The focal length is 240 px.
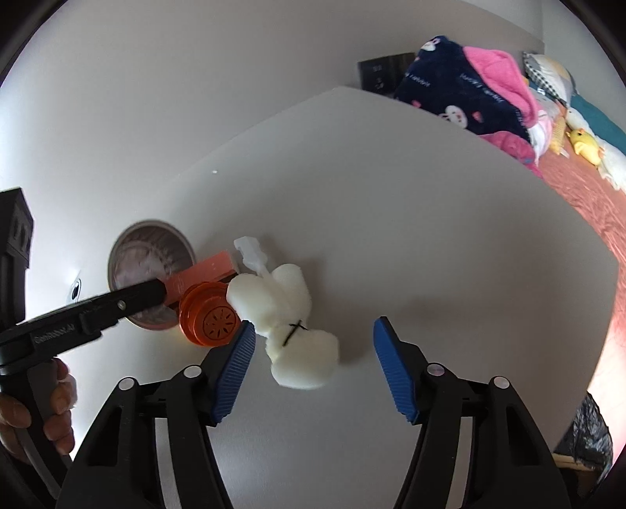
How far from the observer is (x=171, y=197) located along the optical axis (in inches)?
10.52

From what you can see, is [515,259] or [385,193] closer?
[515,259]

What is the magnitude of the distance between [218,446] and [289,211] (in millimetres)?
191

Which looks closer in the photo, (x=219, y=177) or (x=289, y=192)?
(x=289, y=192)

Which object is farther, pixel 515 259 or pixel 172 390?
pixel 515 259

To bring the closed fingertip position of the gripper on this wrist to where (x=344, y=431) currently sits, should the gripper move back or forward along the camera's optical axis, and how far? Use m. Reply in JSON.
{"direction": "back", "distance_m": 0.018}

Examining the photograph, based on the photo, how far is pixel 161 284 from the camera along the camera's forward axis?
0.14 metres

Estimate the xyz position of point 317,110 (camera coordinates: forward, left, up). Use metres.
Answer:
(0.295, -0.006, 0.220)

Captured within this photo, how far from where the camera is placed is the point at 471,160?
18.9cm

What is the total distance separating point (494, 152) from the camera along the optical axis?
0.622ft

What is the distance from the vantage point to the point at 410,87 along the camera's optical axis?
1.101 feet

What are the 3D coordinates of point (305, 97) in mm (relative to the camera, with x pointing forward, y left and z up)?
(324, 13, 270)

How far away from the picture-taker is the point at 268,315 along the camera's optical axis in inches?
4.88

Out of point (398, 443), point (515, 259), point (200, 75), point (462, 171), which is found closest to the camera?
point (398, 443)

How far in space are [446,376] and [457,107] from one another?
1.360ft

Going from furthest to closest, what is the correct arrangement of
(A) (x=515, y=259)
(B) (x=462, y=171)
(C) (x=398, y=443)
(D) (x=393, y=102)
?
(D) (x=393, y=102)
(B) (x=462, y=171)
(A) (x=515, y=259)
(C) (x=398, y=443)

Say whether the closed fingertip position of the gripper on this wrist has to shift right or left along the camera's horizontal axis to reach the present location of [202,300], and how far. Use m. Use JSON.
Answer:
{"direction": "left", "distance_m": 0.066}

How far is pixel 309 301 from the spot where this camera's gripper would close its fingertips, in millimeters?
21

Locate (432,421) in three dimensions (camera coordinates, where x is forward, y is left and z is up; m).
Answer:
(0.051, -0.034, -0.044)

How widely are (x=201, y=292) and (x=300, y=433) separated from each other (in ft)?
0.34

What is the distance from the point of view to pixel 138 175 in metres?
0.26

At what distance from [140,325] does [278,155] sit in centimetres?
21.9

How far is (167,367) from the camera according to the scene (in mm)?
152

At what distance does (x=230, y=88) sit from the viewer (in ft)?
0.83

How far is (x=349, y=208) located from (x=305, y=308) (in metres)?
0.09

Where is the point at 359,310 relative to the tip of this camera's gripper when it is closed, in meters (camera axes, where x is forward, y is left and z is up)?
(0.017, -0.027, 0.007)

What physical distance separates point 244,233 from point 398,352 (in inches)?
6.30
